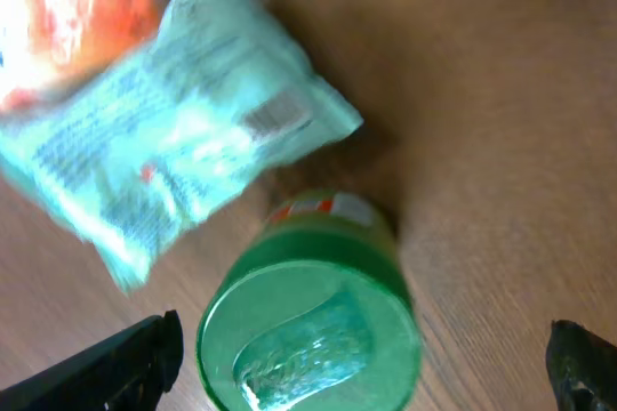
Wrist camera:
forward reach from the fingertips to the green-lidded jar at pixel (x=307, y=325) (mm) = 7
Vertical end effector aim correction toward the teal packet at pixel (x=165, y=136) (wrist cam) = up
side shift to align with the teal packet at pixel (x=165, y=136) (mm) = left by 71
the green-lidded jar at pixel (x=307, y=325) left-right relation to gripper = left
